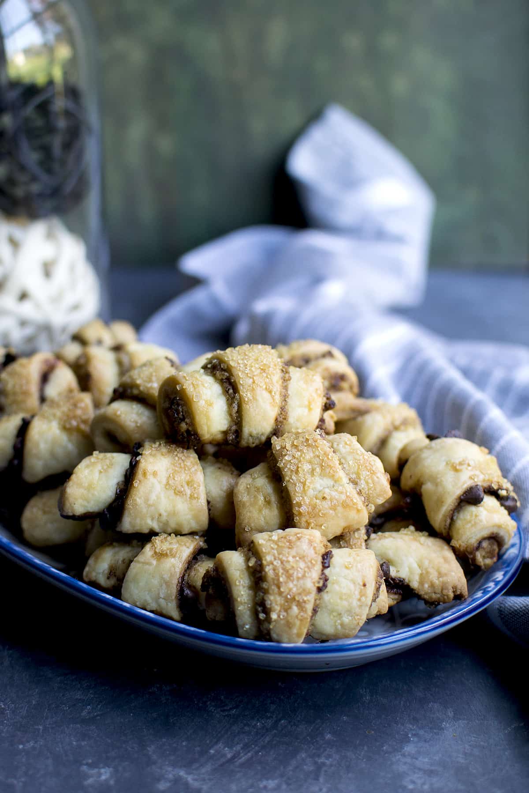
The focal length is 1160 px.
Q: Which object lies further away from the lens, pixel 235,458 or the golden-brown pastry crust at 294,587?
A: Pixel 235,458
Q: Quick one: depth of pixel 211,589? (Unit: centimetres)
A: 40.8 cm
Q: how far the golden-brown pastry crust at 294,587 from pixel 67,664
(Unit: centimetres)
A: 10.3 cm
